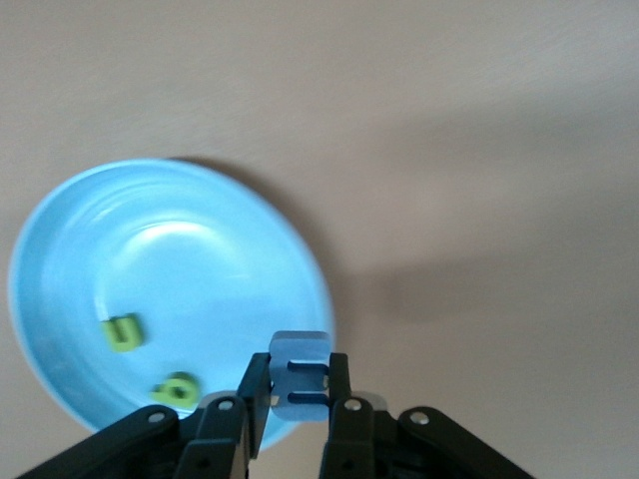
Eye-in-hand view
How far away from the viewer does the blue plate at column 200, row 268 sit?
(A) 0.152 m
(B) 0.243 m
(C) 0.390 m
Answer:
(B) 0.243 m
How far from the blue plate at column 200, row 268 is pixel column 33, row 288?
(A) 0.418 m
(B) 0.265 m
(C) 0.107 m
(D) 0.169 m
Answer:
(C) 0.107 m
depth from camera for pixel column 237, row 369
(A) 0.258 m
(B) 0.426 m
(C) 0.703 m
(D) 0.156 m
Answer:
(A) 0.258 m
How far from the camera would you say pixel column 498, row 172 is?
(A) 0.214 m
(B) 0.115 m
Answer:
(A) 0.214 m
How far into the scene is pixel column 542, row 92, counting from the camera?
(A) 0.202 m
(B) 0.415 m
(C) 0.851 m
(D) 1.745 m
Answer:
(A) 0.202 m
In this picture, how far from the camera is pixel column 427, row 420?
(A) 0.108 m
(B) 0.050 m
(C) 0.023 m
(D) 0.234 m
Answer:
(A) 0.108 m
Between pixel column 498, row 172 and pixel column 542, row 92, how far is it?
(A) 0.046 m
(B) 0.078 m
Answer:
(A) 0.046 m
